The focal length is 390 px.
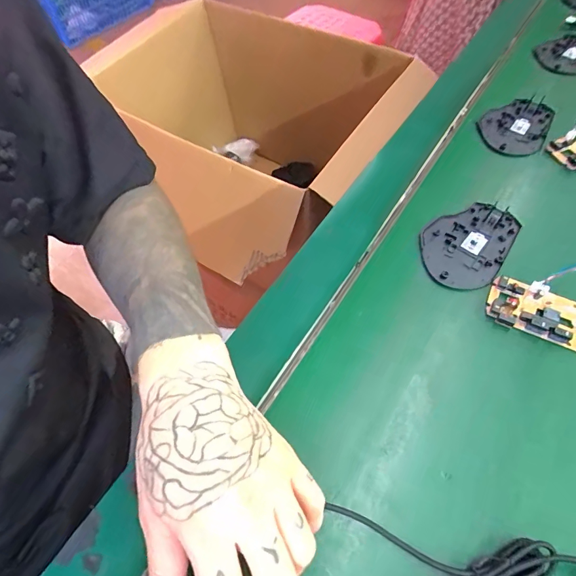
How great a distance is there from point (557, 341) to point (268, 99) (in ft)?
2.97

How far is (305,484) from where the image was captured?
8.70 inches

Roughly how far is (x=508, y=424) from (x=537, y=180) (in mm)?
289

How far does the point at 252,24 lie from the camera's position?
87.4 cm

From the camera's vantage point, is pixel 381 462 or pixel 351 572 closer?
pixel 351 572

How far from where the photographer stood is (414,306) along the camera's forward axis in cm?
33.2

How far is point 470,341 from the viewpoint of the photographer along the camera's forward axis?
313 mm

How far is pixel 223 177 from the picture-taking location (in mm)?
635

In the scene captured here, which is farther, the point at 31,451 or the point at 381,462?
the point at 31,451

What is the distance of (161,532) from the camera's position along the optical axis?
20.6 cm

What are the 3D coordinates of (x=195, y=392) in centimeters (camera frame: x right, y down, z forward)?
(-5.2, 5.9, 21.8)

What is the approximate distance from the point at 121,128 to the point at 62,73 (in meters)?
0.08

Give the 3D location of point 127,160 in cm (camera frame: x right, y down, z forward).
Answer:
(-13.4, -10.6, 33.0)

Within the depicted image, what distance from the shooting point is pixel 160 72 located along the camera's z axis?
1.18 metres

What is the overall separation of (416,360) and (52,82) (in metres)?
0.31

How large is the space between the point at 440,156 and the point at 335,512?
15.00 inches

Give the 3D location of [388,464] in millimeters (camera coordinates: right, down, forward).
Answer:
(69, 121, 264)

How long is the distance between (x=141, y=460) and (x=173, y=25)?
116.9cm

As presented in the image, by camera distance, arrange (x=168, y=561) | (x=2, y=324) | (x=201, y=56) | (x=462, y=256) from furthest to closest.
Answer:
(x=201, y=56) → (x=462, y=256) → (x=2, y=324) → (x=168, y=561)

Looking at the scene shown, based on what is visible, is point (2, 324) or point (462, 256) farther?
point (462, 256)

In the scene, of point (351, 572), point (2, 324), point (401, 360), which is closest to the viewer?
point (351, 572)

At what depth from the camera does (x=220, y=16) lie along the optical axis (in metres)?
0.93

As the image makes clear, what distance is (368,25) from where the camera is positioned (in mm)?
1297
